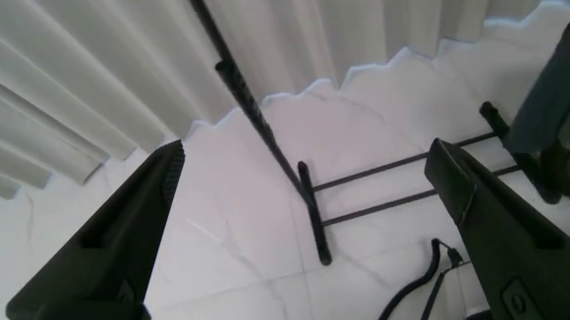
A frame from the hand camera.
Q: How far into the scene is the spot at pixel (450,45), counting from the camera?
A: 1350 mm
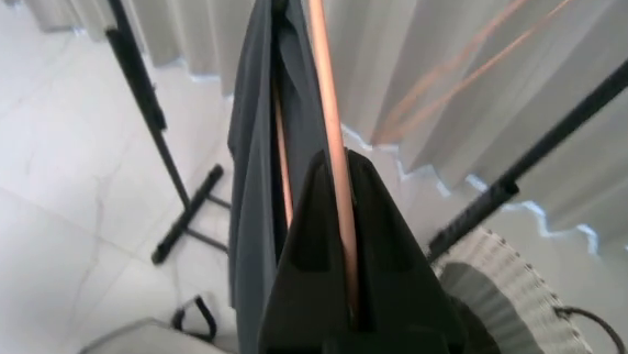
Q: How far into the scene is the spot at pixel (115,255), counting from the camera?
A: 1128 mm
